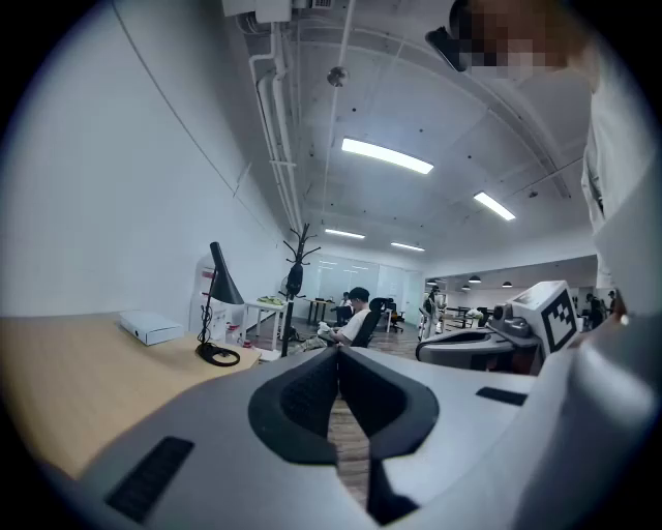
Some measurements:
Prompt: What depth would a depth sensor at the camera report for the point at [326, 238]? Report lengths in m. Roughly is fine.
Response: 5.0 m

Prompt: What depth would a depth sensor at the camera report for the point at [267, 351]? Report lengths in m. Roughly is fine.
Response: 1.7 m

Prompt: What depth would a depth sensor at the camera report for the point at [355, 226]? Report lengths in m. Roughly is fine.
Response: 5.1 m

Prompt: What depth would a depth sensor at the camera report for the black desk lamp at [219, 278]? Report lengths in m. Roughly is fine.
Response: 0.6 m

